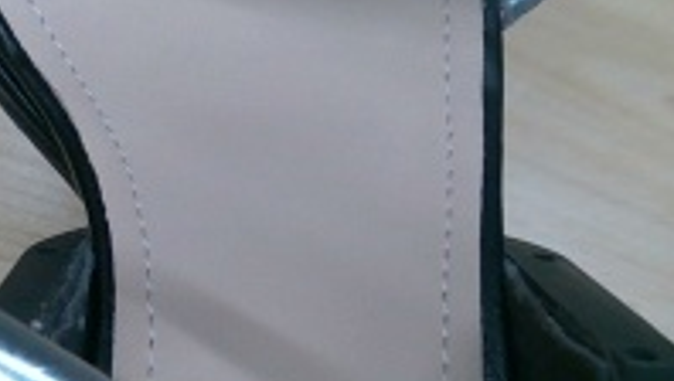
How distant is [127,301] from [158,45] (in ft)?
0.101

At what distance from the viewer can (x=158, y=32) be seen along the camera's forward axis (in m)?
0.088

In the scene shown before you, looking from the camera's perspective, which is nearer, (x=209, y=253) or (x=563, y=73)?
(x=209, y=253)

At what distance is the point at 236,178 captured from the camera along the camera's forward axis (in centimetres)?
8.6

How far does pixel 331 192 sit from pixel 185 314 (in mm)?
22

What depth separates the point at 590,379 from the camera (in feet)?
0.248

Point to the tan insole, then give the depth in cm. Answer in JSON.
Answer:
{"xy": [291, 158], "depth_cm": 8.8}

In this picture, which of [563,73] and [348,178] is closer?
[348,178]

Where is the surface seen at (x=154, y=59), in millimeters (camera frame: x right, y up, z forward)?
(-22, 16, 88)

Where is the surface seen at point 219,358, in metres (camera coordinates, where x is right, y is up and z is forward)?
(-0.013, -0.019, 0.080)

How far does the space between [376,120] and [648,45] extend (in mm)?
157

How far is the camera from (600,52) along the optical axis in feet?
0.721

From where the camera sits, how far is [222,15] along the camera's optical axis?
0.091 meters

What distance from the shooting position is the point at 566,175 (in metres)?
0.207

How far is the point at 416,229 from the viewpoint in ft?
0.292

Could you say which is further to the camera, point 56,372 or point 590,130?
point 590,130

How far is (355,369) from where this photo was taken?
8.3 centimetres

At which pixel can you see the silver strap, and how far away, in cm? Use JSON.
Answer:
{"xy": [18, 365], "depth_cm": 5.7}
